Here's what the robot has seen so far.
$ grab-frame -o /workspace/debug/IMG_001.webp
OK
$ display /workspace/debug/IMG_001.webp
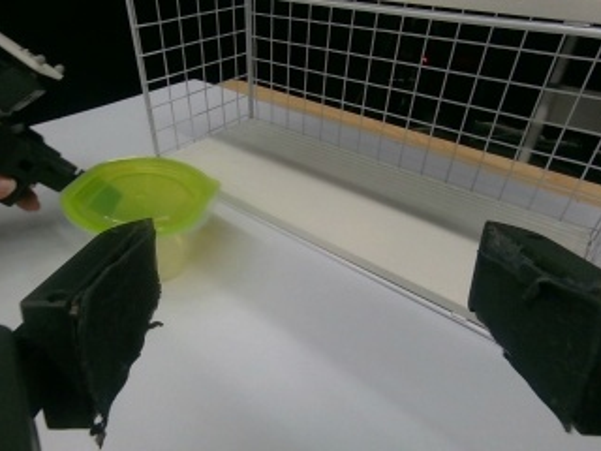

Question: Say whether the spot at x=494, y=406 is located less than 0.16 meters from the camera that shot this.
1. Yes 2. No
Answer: 2

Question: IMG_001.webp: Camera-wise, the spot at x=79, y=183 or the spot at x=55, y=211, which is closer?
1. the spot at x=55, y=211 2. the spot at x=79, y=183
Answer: 2

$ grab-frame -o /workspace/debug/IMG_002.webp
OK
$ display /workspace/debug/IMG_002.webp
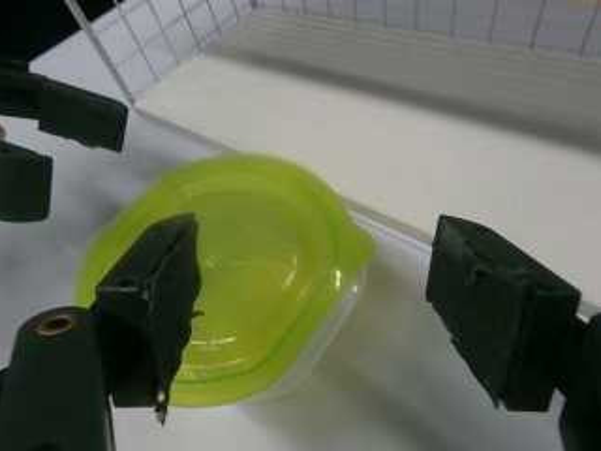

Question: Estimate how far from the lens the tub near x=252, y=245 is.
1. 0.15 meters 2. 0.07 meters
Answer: 1

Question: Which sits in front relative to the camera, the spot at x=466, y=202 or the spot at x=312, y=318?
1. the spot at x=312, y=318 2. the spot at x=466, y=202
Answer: 1

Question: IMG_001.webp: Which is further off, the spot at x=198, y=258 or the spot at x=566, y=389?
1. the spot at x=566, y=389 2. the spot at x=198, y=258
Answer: 2

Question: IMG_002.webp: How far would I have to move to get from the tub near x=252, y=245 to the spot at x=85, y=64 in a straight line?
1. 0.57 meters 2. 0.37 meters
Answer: 2

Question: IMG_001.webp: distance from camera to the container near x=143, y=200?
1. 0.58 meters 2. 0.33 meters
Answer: 2

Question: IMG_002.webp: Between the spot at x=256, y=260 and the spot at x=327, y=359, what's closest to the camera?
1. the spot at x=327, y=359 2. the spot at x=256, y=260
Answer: 2

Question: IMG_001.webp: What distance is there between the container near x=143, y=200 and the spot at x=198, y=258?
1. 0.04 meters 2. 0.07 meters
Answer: 2

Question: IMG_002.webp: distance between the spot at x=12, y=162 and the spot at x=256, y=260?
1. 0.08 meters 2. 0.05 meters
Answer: 1

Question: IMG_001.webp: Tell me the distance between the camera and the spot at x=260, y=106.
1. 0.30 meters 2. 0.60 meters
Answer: 2

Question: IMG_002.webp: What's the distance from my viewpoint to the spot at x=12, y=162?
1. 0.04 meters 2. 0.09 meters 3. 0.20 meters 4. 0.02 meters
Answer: 2

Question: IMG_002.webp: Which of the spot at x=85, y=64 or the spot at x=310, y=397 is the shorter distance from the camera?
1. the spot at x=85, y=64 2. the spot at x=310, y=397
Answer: 2

